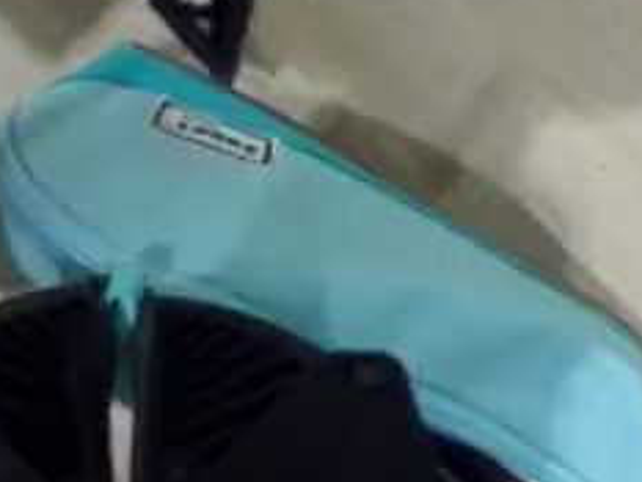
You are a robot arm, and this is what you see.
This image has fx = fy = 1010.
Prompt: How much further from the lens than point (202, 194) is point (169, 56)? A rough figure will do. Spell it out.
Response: seventy-eight millimetres

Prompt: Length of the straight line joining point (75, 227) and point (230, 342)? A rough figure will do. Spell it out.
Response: seventy-two millimetres

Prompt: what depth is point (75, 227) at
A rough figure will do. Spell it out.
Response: two hundred twenty millimetres

